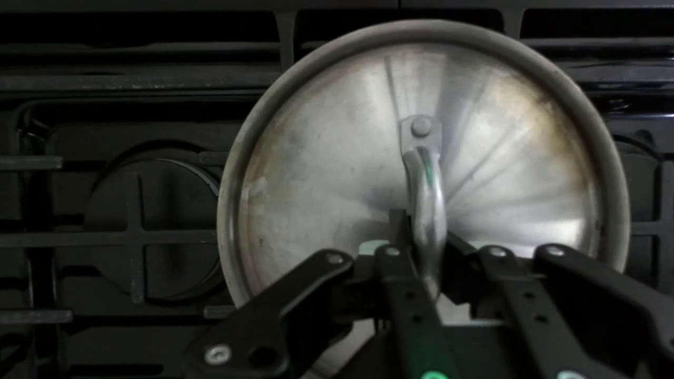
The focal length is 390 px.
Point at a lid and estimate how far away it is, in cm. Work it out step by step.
Position in the image: (314, 179)
Edge pixels: (224, 171), (609, 136)
Apparent size = √((609 − 224)² + (171 − 136)²) = 387 px
Physical size ≈ 17.7 cm
Distance from the camera = focal length × physical size ÷ apparent size = 390 × 17.7 ÷ 387 = 17.8 cm
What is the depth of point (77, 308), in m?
0.281
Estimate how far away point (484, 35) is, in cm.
17.7
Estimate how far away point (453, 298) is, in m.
0.134
